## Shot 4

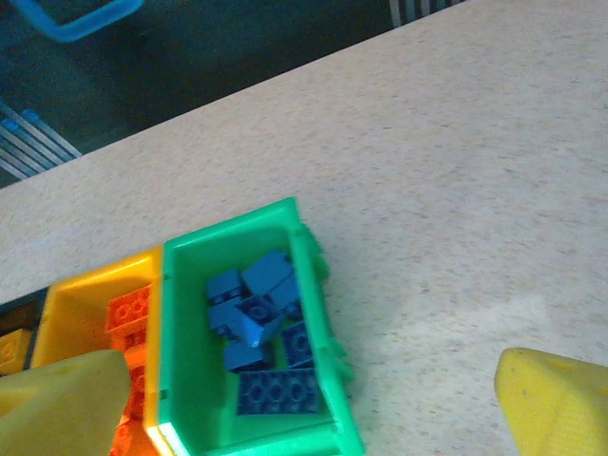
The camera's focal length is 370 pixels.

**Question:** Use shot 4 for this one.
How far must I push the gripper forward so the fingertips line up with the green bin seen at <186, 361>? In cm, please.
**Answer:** 13.1 centimetres

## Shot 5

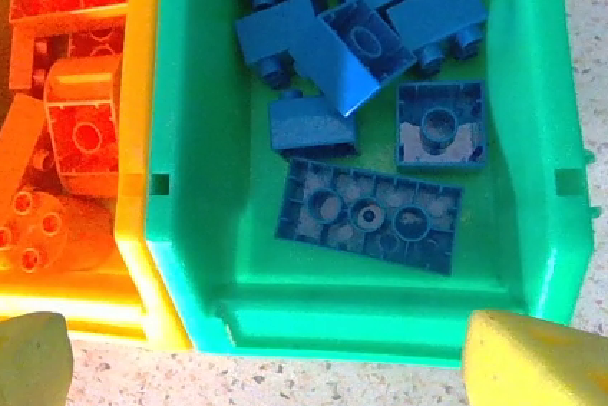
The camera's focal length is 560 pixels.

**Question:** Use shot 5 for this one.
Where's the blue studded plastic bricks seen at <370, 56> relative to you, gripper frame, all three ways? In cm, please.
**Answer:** 3.7 centimetres to the right; 1.0 centimetres up; 11.5 centimetres forward

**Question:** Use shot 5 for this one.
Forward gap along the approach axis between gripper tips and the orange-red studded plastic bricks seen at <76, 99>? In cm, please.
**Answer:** 14.1 centimetres

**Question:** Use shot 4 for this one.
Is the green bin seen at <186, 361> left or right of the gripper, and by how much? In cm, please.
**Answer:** 8.9 centimetres to the left

